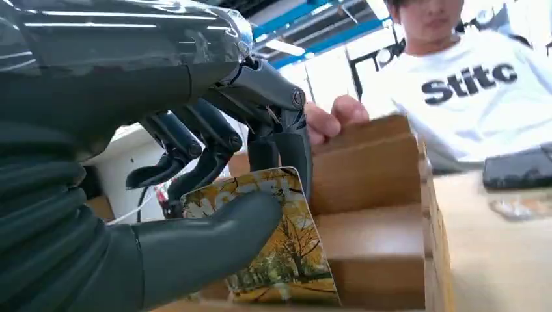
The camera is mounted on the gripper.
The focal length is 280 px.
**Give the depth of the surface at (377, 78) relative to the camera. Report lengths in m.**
0.792 m

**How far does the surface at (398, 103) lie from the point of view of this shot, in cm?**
74.1 cm

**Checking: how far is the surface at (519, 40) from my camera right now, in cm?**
71.8 cm

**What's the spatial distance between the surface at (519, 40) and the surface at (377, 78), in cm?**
36.3 cm

